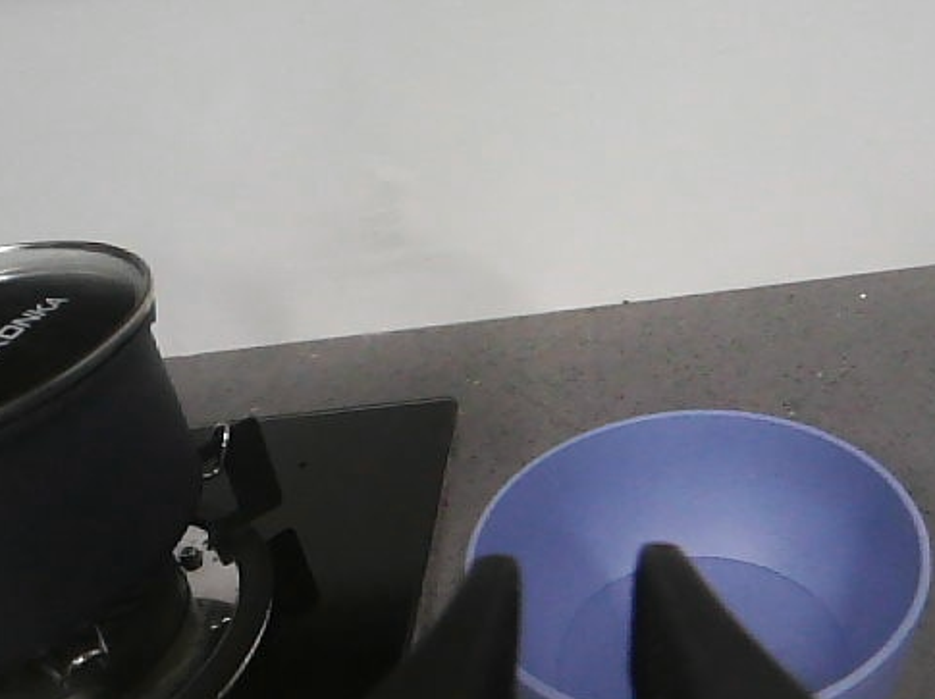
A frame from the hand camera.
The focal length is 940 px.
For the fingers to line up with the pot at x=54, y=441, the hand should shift 6 inches left.
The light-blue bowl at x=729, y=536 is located 11 inches from the end effector's fingertips.
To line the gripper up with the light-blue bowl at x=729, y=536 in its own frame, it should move 2 inches right and 5 inches down.
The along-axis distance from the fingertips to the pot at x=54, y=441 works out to 7 inches.
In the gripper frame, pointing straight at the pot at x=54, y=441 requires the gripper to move down.
